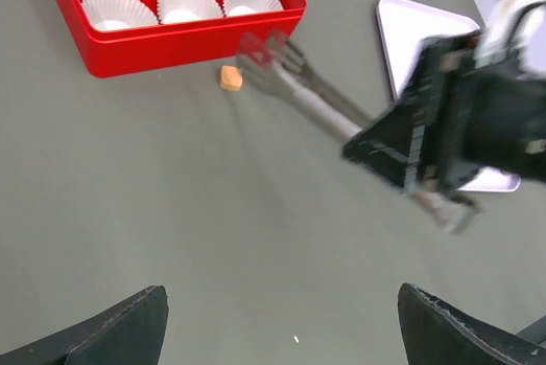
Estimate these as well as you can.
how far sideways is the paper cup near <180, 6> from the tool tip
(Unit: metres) Left: 0.116 meters.
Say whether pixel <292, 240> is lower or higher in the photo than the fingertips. Higher.
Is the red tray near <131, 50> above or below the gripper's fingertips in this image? Above.
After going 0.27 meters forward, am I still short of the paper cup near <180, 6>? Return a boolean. True
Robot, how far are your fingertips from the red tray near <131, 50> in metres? 0.348 meters.
